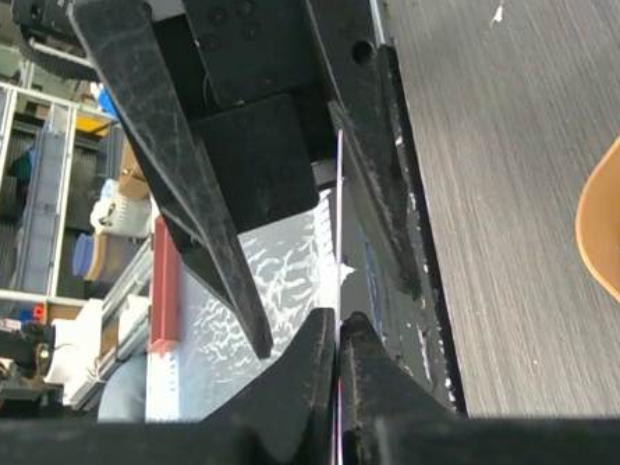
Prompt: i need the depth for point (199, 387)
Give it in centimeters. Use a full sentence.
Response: Seen from the camera, point (199, 387) lies at a depth of 70.5cm.

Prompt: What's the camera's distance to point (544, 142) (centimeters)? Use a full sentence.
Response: From where the picture was taken, point (544, 142) is about 35.3cm away.

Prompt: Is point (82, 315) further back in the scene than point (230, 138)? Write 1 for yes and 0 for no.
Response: 1

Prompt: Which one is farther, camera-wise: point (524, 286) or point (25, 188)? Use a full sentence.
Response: Looking at point (524, 286) and point (25, 188), the one further back is point (25, 188).

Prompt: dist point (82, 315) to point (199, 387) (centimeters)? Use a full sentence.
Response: A straight line from point (82, 315) to point (199, 387) would be 46.4cm long.

